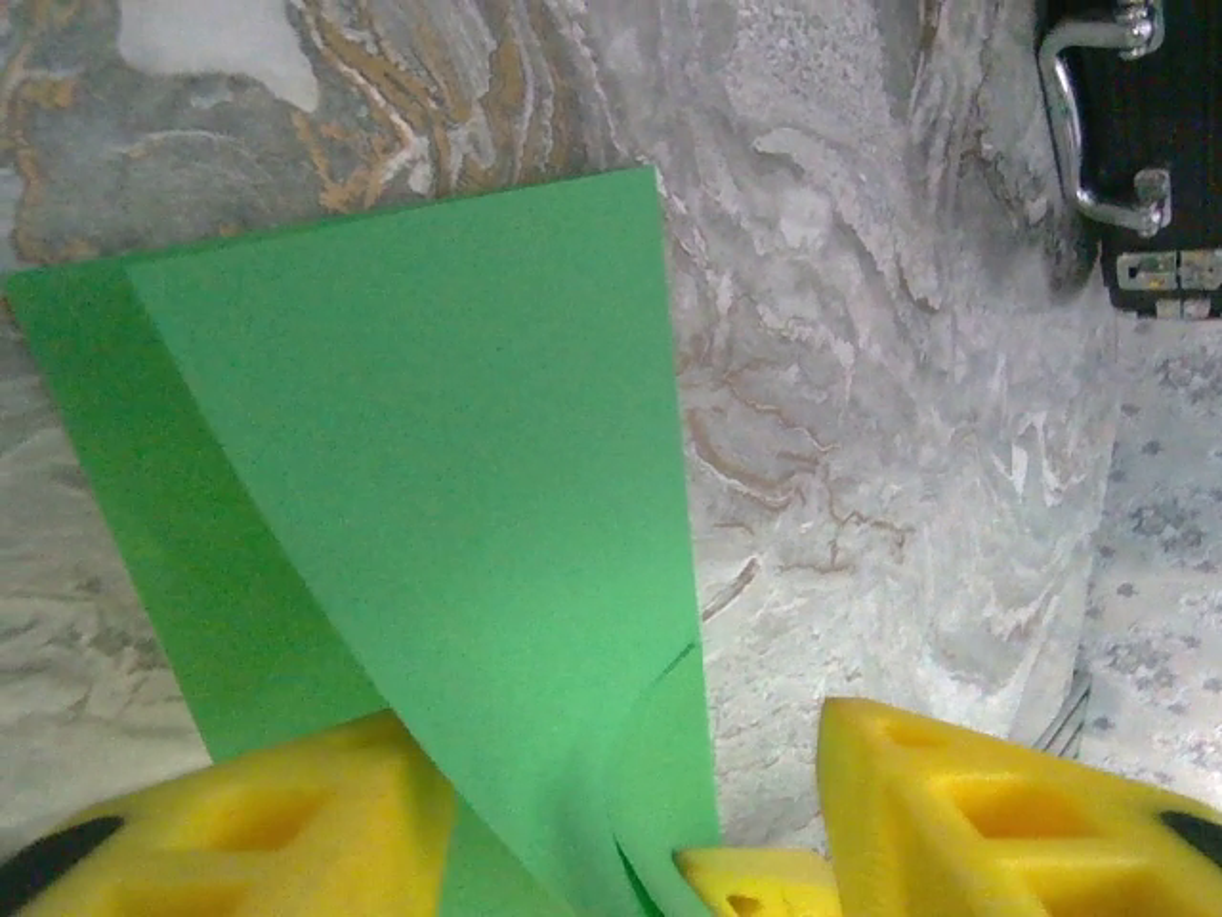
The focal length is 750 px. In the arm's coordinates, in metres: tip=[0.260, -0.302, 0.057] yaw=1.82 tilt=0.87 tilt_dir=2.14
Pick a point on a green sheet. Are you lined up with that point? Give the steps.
Green sheet: at (379, 440)
Going straight down, the gripper lands at: (449, 650)
Error right in the picture ≈ -0.010 m
Error up in the picture ≈ 0.034 m
Picture right, in the arm's axes = (cos(yaw), sin(yaw)) = (cos(1.82), sin(1.82)) = (-0.247, 0.969)
Picture up, in the arm's axes = (-sin(yaw), cos(yaw)) = (-0.969, -0.247)
Move = error right × picture right + error up × picture up = -0.010 × (-0.247, 0.969) + 0.034 × (-0.969, -0.247) = (-0.030, -0.018) m
Goal = tip + move = (0.260, -0.302) + (-0.030, -0.018) = (0.230, -0.320) m
Distance to move = √((-0.030)² + (-0.018)²) = 0.035 m
Lined up (within 0.02 m)? 0.035 ≥ 0.02, so no
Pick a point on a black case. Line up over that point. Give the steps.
Black case: at (1148, 100)
Going straight down, the gripper lands at: (449, 650)
Error right in the picture ≈ 0.303 m
Error up in the picture ≈ 0.129 m
Picture right, in the arm's axes = (cos(yaw), sin(yaw)) = (cos(1.82), sin(1.82)) = (-0.247, 0.969)
Picture up, in the arm's axes = (-sin(yaw), cos(yaw)) = (-0.969, -0.247)
Move = error right × picture right + error up × picture up = 0.303 × (-0.247, 0.969) + 0.129 × (-0.969, -0.247) = (-0.200, 0.262) m
Goal = tip + move = (0.260, -0.302) + (-0.200, 0.262) = (0.060, -0.040) m
Distance to move = √((-0.200)² + 0.262²) = 0.330 m
Already lined up (within 0.02 m)? 0.330 ≥ 0.02, so no
